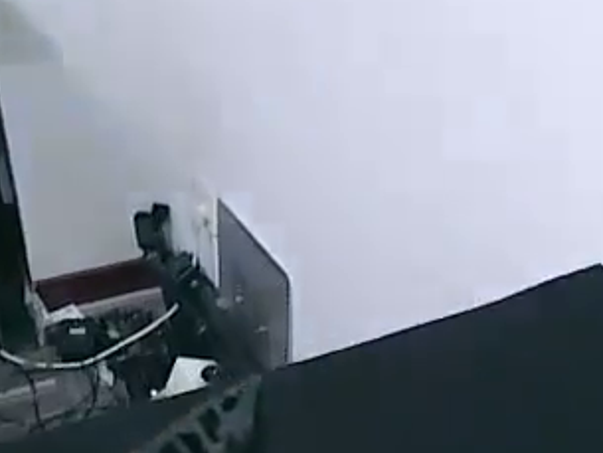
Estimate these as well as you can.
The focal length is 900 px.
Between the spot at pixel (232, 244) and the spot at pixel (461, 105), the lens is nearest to the spot at pixel (461, 105).
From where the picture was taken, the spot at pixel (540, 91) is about 57.6 centimeters away.
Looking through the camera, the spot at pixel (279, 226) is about 105.1 centimeters away.
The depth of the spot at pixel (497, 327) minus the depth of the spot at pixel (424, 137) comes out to -22.2 centimeters.
